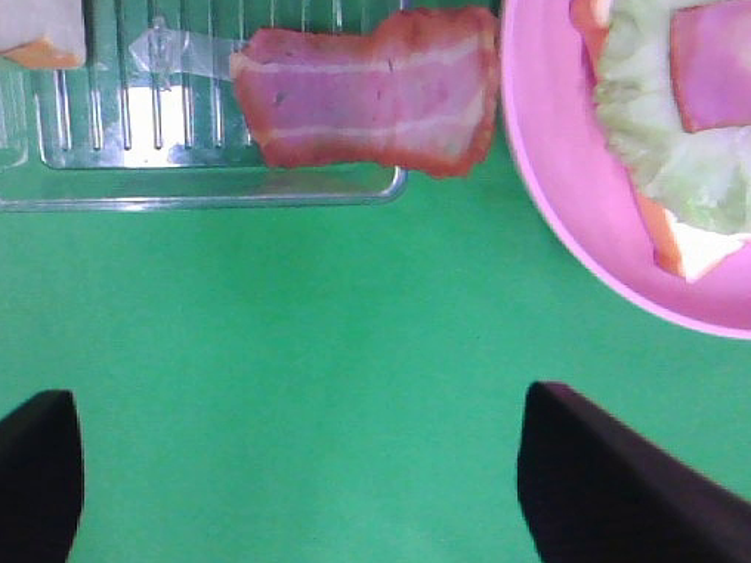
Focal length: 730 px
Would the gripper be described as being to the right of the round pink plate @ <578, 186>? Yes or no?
no
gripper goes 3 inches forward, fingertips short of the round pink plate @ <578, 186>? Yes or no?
yes
